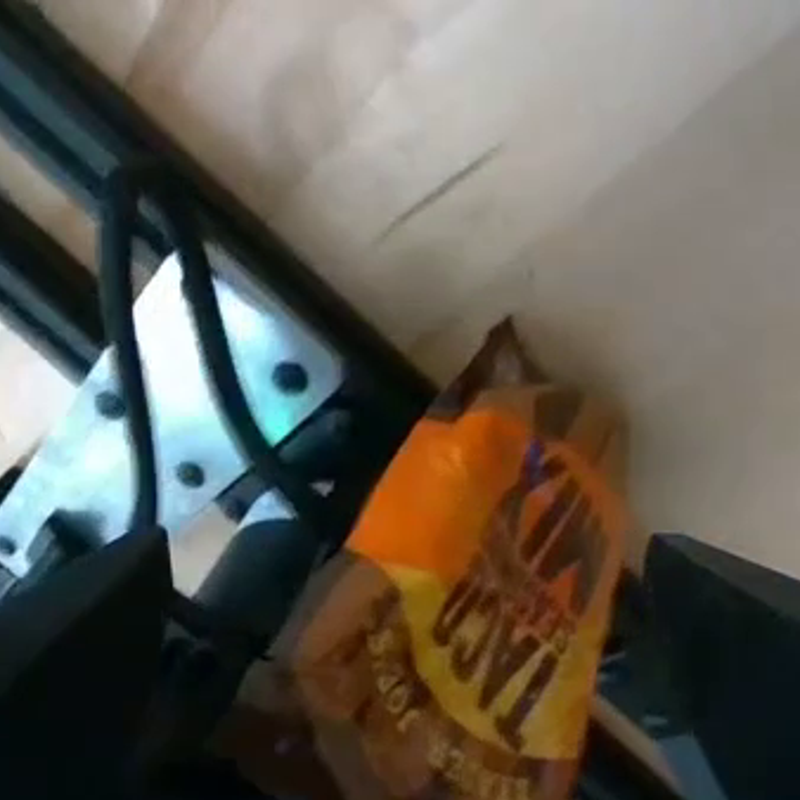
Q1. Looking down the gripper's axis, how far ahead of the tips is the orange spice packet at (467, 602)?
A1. 0.025 m

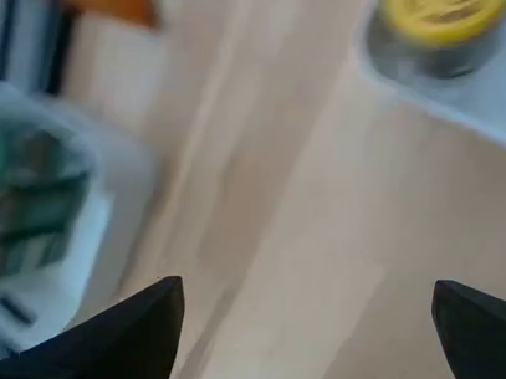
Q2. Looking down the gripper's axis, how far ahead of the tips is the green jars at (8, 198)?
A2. 0.194 m

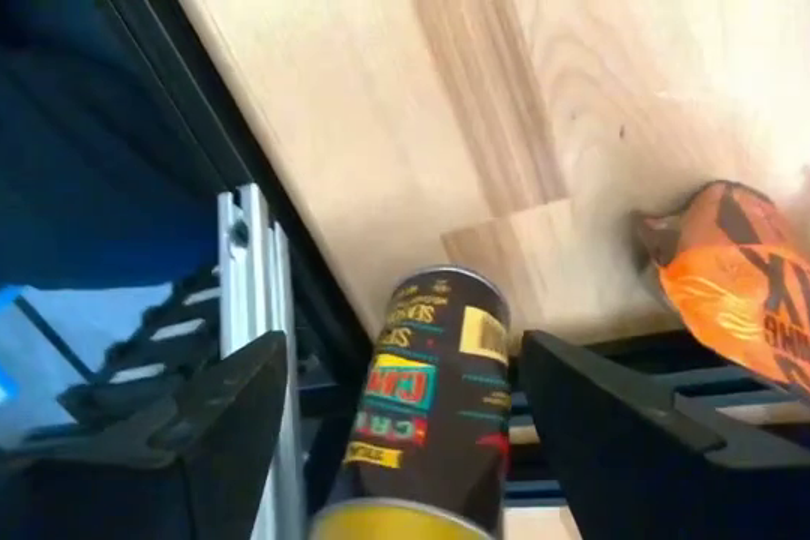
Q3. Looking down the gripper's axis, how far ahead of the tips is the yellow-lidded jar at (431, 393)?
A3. 0.020 m

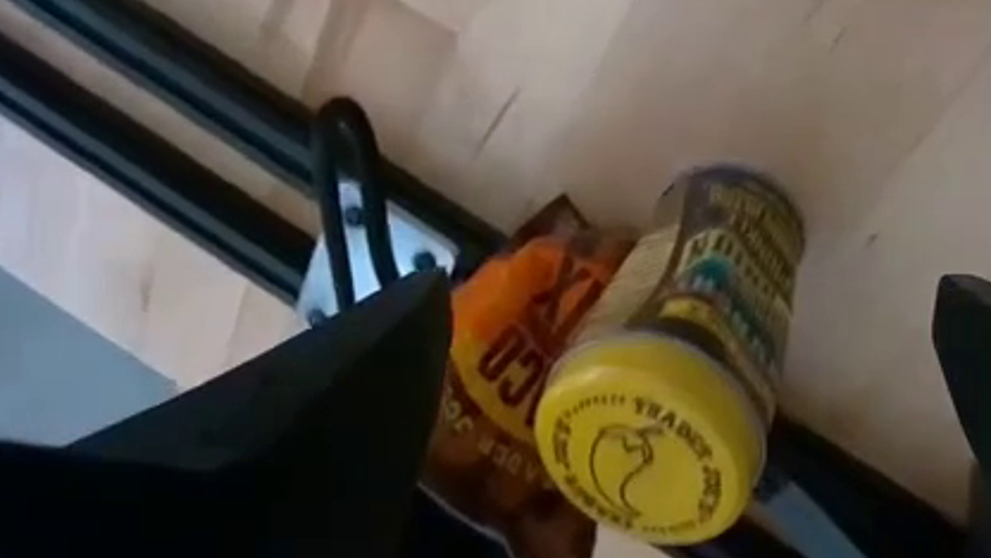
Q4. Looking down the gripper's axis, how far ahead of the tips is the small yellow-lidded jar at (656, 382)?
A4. 0.038 m

